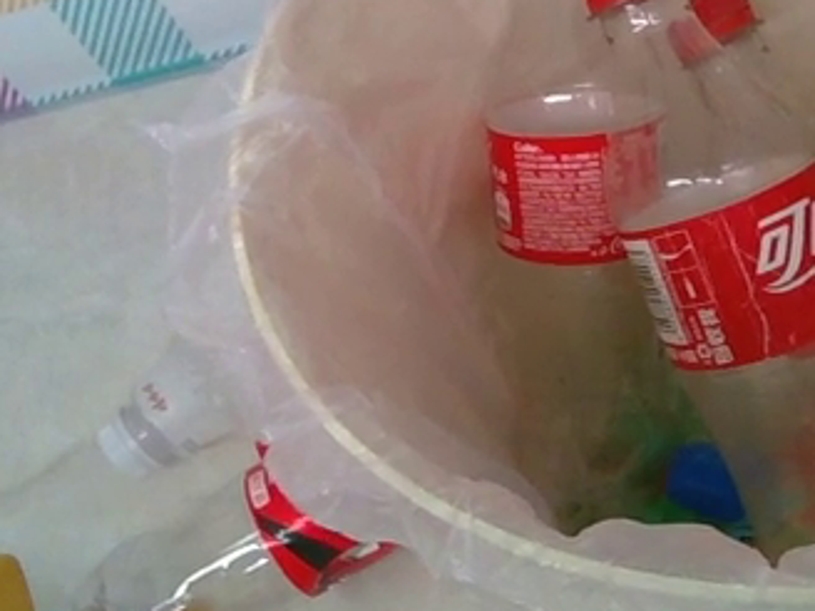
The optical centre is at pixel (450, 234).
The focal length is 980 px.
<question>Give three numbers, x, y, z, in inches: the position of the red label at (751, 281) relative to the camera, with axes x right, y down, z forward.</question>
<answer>(3.3, 0.5, 10.7)</answer>
